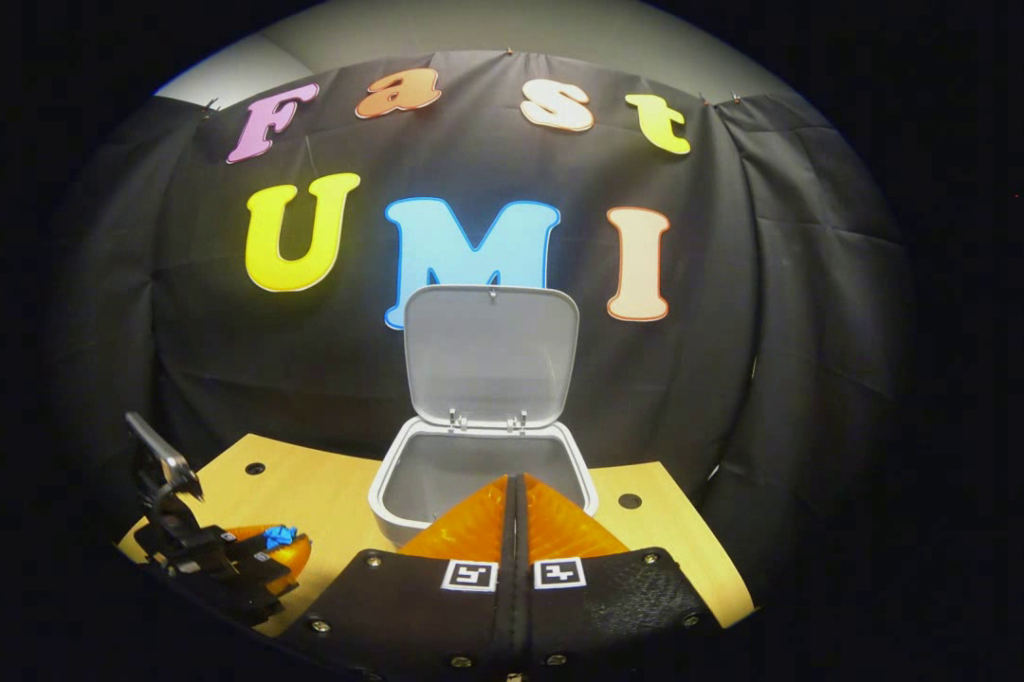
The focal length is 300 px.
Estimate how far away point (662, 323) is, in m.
0.65
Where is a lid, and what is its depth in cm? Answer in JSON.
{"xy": [490, 334], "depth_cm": 33.7}
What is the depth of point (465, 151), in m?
0.49
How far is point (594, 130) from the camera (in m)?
0.51
